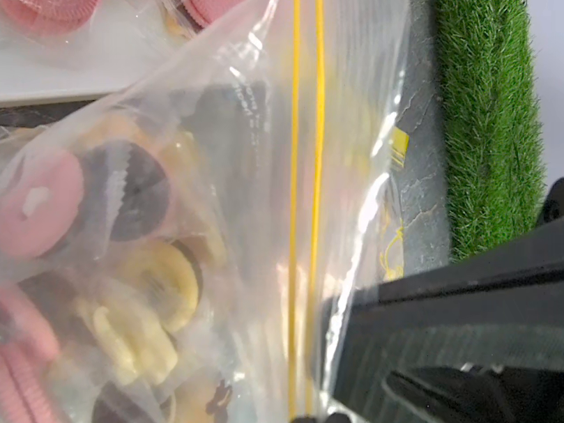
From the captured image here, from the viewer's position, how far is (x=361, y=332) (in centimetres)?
9.1

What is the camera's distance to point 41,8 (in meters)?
0.20

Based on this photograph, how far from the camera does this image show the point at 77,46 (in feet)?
0.74

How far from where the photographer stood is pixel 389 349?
90 millimetres

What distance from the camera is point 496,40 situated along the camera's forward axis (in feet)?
1.39

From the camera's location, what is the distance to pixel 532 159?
49.8 cm

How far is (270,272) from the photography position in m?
0.09

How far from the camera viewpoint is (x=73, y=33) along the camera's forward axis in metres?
0.22

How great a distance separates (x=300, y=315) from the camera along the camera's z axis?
89mm
